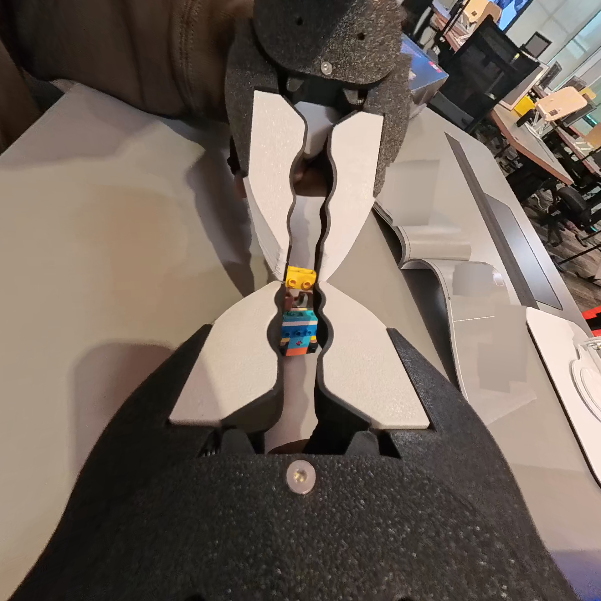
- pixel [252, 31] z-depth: 4.7 inches.
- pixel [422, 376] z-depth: 3.0 inches.
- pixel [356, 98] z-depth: 5.1 inches.
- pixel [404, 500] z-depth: 1.9 inches.
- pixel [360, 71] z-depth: 4.9 inches.
